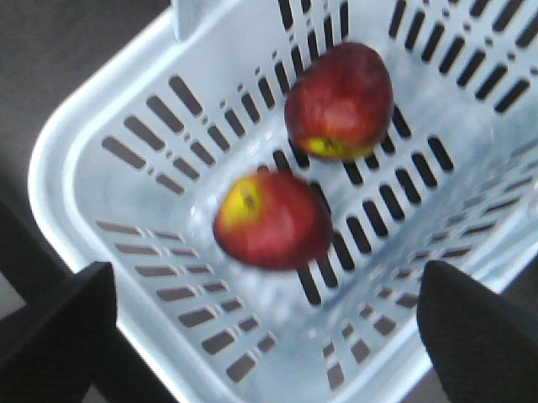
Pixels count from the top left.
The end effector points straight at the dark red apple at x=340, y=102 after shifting 4.7 centimeters to the right and 2.6 centimeters up.
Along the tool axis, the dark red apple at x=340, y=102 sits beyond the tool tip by 16.5 centimeters.
